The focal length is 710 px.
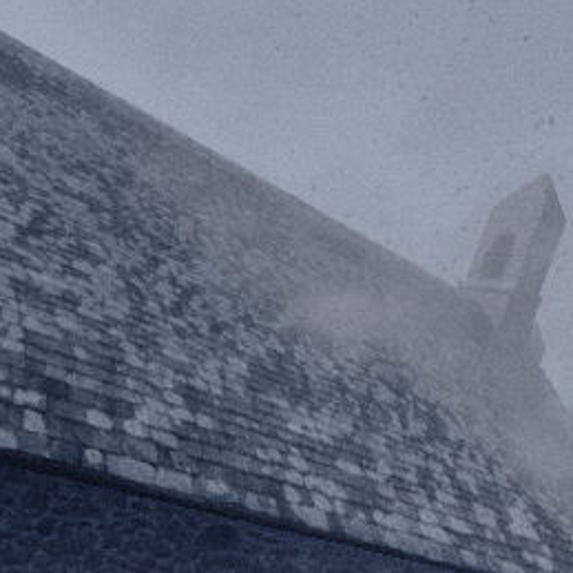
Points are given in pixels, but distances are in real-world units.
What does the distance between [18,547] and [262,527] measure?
137 inches

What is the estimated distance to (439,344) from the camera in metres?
17.5

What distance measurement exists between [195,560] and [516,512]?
8.11 metres

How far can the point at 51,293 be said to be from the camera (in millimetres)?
9382

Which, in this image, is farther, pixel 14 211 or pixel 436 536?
pixel 436 536

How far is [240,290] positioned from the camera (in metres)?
12.9

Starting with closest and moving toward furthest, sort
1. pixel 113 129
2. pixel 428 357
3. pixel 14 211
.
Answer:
1. pixel 14 211
2. pixel 113 129
3. pixel 428 357

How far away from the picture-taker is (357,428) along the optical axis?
41.0ft

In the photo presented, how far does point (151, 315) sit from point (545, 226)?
14.6 meters

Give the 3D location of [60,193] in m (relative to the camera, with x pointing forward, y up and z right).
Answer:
(11.27, 1.44, -3.62)

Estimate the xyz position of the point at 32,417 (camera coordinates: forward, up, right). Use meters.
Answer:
(7.70, -1.49, -2.94)

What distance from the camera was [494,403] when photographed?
17454 millimetres

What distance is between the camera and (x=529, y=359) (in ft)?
68.9

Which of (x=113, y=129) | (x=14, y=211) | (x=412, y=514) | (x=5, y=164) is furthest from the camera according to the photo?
(x=113, y=129)

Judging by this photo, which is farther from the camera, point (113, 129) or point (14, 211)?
point (113, 129)

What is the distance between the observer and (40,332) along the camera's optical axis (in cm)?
872

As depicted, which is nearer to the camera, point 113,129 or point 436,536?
point 436,536

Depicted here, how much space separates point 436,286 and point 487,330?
190cm

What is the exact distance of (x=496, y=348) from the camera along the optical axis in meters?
20.0

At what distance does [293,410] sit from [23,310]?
15.5 ft

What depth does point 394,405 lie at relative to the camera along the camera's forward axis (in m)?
14.0

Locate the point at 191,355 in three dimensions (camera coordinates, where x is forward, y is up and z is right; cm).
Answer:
(1060, -106, -147)

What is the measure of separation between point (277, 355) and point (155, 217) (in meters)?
3.25
